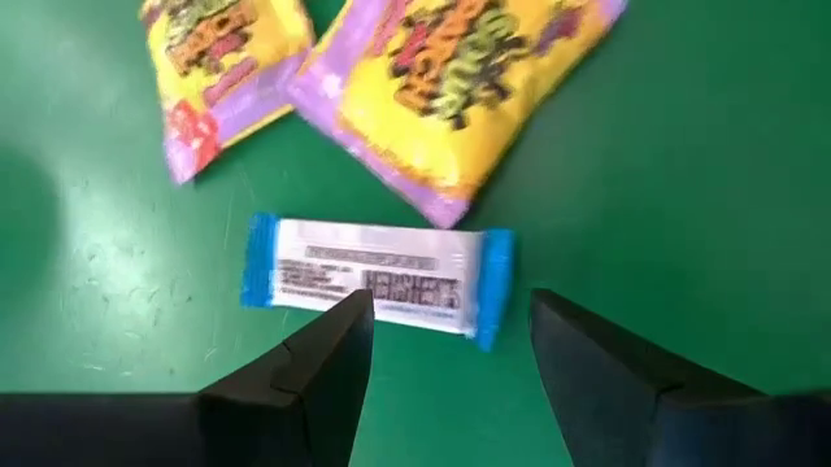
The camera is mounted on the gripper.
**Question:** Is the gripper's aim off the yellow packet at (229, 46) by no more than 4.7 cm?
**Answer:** no

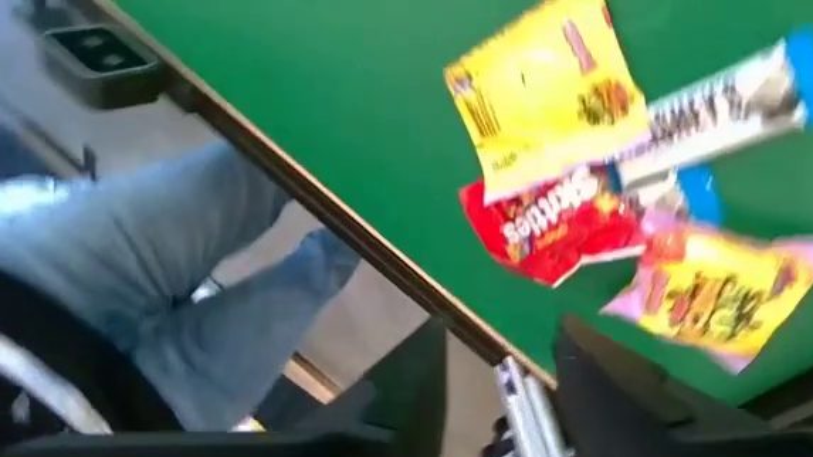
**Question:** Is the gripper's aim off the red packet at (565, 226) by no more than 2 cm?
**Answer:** no

